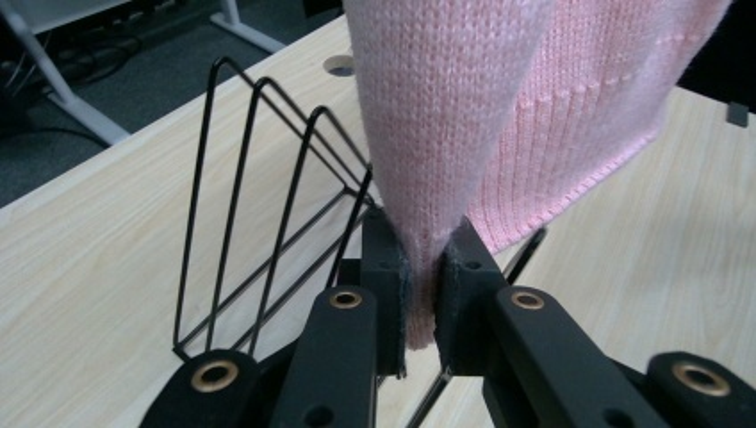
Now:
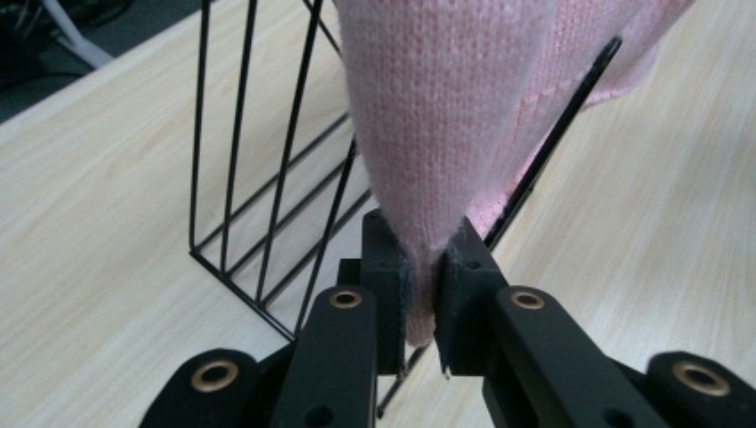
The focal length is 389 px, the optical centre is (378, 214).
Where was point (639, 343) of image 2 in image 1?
out of view
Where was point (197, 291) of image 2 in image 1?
hidden
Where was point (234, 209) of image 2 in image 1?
[222, 299]
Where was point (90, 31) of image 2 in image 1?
[81, 88]
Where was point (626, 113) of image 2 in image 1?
[585, 204]
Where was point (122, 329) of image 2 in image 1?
out of view
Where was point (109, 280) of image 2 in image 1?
[90, 379]
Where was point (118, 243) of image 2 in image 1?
[101, 338]
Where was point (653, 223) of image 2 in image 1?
[612, 314]
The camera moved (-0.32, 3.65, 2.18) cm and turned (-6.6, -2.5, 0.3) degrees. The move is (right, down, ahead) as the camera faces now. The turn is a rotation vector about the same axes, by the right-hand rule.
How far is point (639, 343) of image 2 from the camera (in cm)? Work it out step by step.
In image 1: out of view, so can't triangulate
Estimated depth ~ 24.0 cm
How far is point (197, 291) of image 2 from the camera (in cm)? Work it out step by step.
In image 1: hidden, so can't triangulate
Estimated depth ~ 25.0 cm
